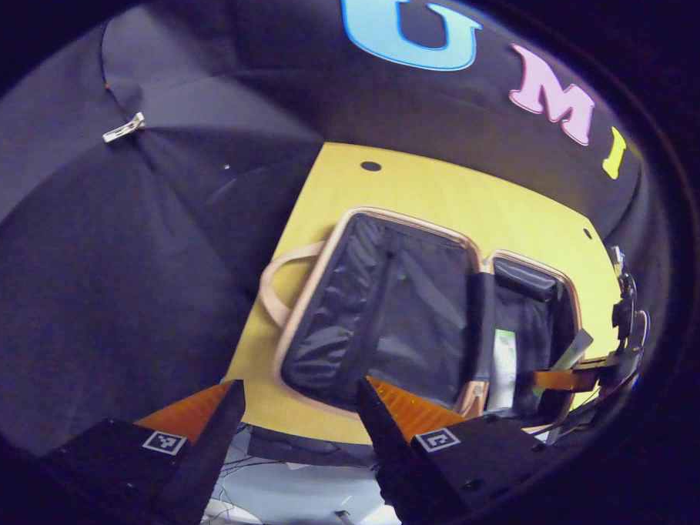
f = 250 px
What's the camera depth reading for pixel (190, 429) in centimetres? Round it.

~6 centimetres

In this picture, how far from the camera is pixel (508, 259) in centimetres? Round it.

~32 centimetres

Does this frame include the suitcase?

yes

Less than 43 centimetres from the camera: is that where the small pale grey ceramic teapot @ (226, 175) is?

not in frame

